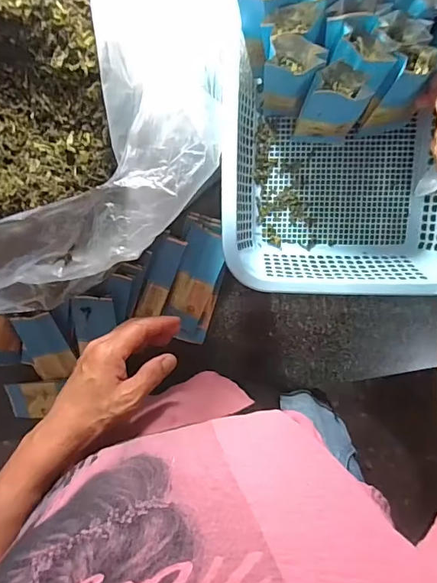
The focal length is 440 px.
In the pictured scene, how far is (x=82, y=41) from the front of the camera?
0.373 m

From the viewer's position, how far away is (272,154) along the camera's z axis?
515mm

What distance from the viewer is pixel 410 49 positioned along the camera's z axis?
0.385m

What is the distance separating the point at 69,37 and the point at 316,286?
32.9cm

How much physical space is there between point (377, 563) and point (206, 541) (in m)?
0.086

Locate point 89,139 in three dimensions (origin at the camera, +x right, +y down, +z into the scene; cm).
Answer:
(-12.1, -14.3, 40.7)

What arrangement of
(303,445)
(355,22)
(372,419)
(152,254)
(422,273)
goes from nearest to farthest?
(303,445)
(355,22)
(422,273)
(152,254)
(372,419)

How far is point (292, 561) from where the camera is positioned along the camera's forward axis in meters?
0.220

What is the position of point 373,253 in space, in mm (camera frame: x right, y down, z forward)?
(181, -45, 526)

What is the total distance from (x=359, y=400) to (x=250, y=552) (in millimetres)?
1243

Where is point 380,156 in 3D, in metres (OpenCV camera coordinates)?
(0.187, -0.157, 0.520)

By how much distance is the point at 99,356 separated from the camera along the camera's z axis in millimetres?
379

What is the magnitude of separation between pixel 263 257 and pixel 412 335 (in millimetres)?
208

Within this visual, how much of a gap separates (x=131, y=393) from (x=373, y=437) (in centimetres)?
118.2

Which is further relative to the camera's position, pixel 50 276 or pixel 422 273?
pixel 422 273

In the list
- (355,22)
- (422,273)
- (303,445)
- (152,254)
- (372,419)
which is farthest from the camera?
(372,419)

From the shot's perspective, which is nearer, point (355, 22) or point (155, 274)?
point (355, 22)

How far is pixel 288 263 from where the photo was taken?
0.508 m

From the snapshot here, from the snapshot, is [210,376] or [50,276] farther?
[210,376]

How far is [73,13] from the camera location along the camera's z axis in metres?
0.367

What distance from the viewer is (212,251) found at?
50.7 centimetres

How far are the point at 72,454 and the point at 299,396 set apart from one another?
0.288 meters

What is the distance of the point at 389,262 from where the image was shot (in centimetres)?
51.0
